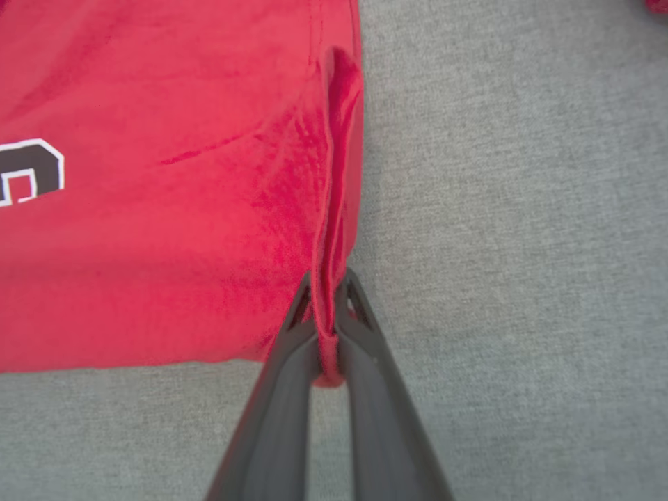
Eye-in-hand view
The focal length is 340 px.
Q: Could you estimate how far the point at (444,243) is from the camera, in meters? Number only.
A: 0.130
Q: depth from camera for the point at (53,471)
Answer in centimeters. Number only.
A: 14.6
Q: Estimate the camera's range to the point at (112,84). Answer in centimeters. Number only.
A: 15.1
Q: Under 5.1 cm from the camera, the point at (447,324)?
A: no
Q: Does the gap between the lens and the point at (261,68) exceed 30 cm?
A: no
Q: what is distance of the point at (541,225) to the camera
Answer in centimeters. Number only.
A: 12.7
